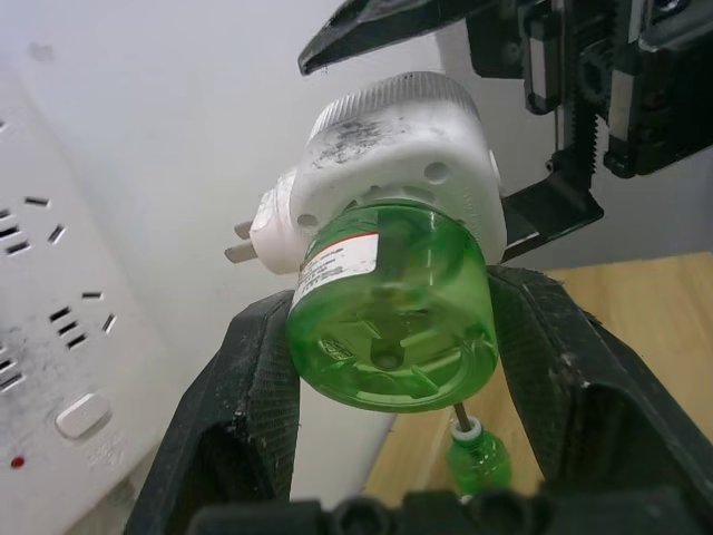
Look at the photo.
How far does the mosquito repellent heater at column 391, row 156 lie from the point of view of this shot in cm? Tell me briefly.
Roughly 10 centimetres from the viewpoint.
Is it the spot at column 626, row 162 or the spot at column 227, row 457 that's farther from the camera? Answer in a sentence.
The spot at column 626, row 162 lies farther out.
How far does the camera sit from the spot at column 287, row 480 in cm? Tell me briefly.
Roughly 8 centimetres from the viewpoint.
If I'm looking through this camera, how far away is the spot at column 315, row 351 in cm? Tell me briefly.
9 centimetres or so.
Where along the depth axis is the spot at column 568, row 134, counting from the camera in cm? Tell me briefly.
About 14 centimetres from the camera.
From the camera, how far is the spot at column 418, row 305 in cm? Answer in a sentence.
The camera is 8 centimetres from the spot at column 418, row 305.
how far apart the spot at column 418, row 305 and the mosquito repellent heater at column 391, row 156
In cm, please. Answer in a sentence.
My estimate is 4 centimetres.
